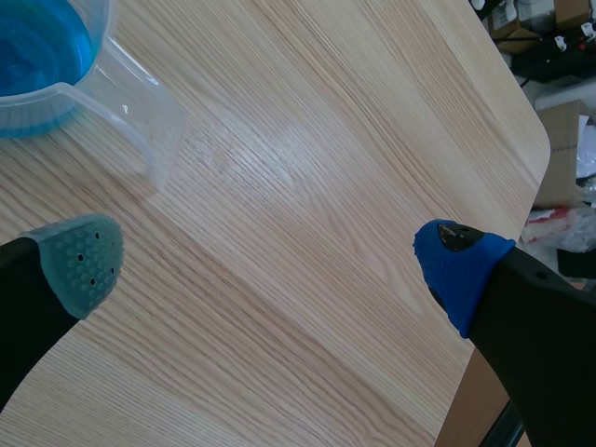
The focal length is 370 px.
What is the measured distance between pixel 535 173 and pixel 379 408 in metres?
0.368

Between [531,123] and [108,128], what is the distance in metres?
0.503

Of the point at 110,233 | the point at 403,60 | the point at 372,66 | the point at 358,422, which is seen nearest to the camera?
the point at 110,233

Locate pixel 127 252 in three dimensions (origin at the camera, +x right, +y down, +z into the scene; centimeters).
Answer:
(-10.8, 1.9, 22.1)

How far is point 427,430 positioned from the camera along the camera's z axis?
1.143 ft

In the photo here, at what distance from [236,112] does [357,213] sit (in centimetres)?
13.1

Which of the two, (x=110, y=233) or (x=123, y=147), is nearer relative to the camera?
(x=110, y=233)

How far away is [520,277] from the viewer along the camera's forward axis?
7.7cm

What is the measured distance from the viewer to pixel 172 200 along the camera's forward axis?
23.6 centimetres

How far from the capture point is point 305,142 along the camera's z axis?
0.958 ft

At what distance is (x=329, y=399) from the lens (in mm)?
291

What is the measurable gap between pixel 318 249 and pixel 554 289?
0.227m

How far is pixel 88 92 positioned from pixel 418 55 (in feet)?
1.058

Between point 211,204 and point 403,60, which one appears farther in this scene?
point 403,60

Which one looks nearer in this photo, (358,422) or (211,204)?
(211,204)

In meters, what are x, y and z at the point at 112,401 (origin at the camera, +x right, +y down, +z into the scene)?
(-0.113, 0.106, 0.212)

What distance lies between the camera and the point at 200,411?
0.238 m

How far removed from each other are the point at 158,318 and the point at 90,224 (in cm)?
15.4

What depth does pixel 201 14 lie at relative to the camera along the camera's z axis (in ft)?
0.828

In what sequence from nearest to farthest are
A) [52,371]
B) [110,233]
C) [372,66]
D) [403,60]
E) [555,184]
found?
[110,233] → [52,371] → [372,66] → [403,60] → [555,184]

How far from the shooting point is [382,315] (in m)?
0.325

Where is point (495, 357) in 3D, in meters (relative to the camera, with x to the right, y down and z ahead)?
(0.046, 0.032, 0.086)

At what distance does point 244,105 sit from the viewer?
10.47 inches
